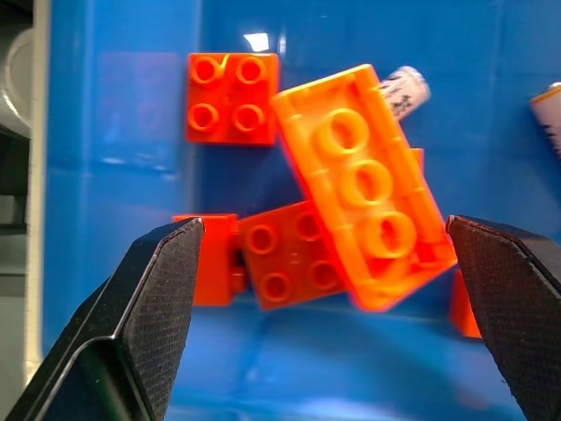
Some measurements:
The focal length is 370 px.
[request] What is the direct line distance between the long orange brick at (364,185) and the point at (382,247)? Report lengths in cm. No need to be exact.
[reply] 2
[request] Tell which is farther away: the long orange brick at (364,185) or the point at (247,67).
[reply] point at (247,67)
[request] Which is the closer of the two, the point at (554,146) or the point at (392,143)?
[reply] point at (392,143)
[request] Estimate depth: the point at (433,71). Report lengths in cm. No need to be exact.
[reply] 15
